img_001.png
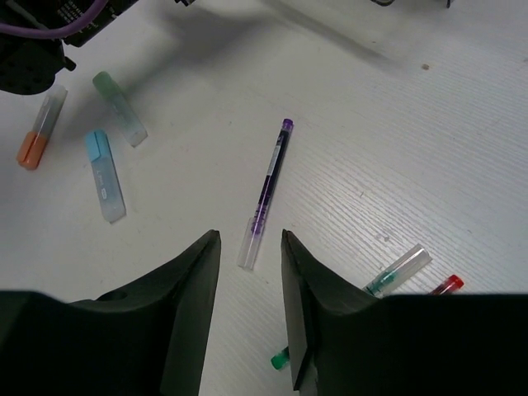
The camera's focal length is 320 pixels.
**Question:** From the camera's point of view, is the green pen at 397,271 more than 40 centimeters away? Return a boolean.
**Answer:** False

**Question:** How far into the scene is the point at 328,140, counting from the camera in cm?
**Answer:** About 29.1 centimeters.

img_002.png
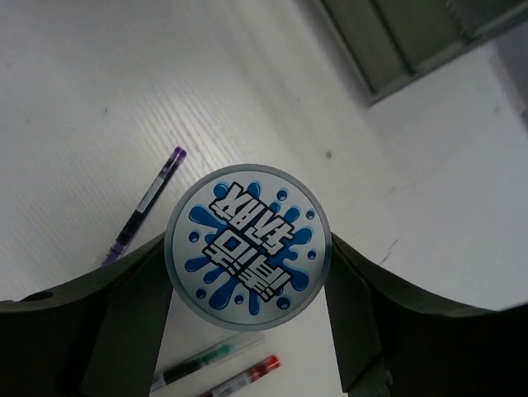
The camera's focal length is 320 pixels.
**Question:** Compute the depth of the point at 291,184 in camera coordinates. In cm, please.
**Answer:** About 12.1 centimeters.

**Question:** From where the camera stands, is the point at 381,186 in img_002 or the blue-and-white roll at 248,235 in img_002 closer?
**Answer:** The blue-and-white roll at 248,235 in img_002.

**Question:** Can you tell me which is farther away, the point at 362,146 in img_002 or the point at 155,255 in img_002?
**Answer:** The point at 362,146 in img_002.

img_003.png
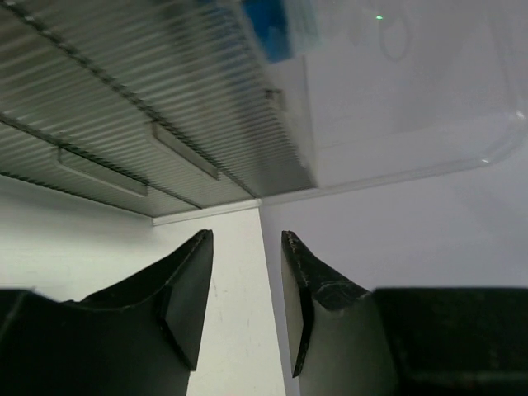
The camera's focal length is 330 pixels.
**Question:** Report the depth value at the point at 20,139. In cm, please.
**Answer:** About 14.5 centimeters.

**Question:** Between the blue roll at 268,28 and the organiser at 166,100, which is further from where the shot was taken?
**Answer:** The blue roll.

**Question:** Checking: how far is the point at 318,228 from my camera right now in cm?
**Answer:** About 71.8 centimeters.

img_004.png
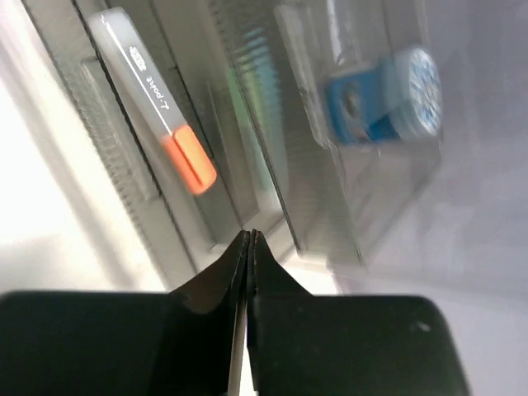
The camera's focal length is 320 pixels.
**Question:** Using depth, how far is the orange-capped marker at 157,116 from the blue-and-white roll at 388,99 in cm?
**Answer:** About 15.8 centimeters.

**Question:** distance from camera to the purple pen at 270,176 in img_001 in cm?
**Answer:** About 29.1 centimeters.

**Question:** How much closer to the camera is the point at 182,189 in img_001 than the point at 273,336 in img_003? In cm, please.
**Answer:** 30.7 centimeters.

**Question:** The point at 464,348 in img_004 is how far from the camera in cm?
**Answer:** About 44.2 centimeters.

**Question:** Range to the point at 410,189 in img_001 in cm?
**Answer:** About 25.6 centimeters.

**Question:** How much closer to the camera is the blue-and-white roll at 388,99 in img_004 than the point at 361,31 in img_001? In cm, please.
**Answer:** 8.6 centimeters.

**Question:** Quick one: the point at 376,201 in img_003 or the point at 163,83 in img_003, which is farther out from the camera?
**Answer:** The point at 376,201 in img_003.

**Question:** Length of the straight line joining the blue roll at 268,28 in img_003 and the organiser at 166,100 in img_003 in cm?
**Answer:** About 12.0 centimeters.

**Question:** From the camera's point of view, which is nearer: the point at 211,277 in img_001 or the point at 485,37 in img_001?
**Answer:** The point at 211,277 in img_001.

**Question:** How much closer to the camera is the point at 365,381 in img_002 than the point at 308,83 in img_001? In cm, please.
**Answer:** 23.0 centimeters.

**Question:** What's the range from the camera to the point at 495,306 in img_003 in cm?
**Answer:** About 3.3 centimeters.

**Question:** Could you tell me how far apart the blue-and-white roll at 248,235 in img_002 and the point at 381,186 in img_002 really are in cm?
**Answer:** About 22.1 centimeters.

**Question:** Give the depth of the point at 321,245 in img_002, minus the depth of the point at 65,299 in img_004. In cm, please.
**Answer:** 8.8 centimeters.

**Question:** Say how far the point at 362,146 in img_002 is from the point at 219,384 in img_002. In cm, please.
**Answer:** About 24.2 centimeters.

